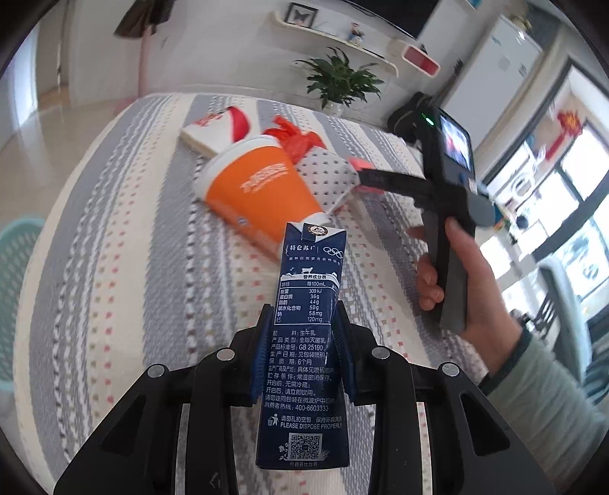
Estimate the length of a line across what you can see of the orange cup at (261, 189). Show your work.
True size ≈ 7.9 cm
Endpoints: (227, 222), (292, 161)
Apparent size = √((292 - 227)² + (222 - 161)²) = 89 px
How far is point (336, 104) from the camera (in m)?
1.29
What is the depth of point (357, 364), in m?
0.07
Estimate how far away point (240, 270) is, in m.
0.19
